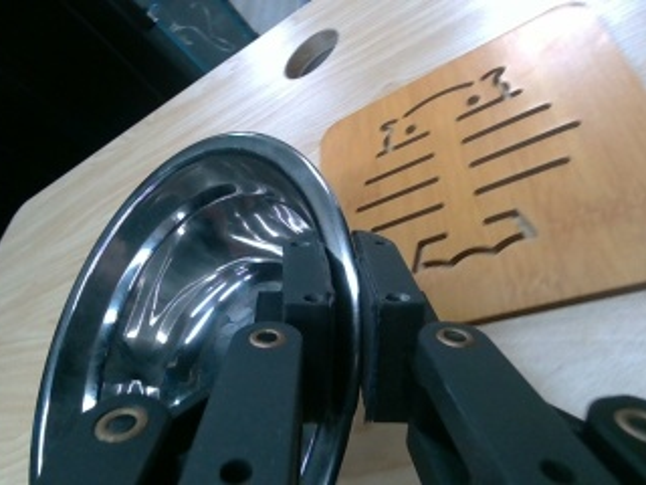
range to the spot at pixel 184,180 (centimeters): 17.5
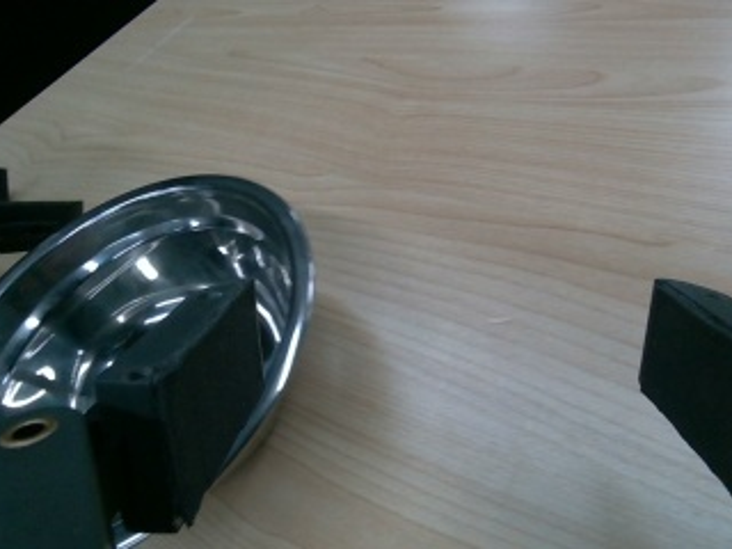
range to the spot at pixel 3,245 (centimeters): 23.6
